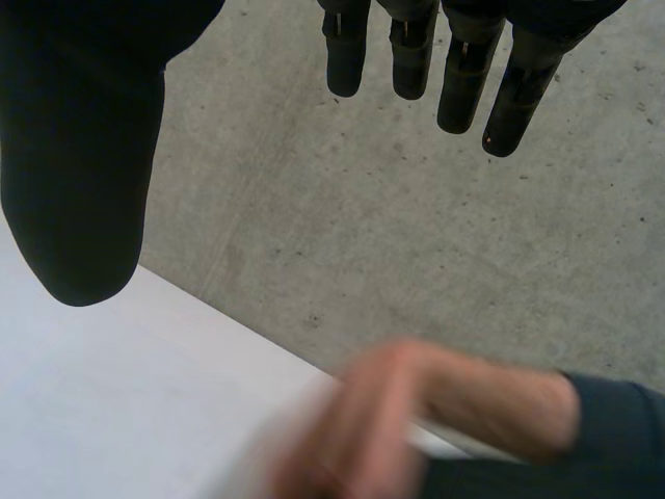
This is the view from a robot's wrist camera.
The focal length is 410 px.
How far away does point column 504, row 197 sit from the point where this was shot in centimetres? About 64 centimeters
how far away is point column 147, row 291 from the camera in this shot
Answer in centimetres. About 70 centimeters
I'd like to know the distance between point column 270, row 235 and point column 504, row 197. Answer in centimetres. About 39 centimeters
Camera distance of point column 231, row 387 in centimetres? About 56 centimeters
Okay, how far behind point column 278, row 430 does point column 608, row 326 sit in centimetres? About 10 centimeters
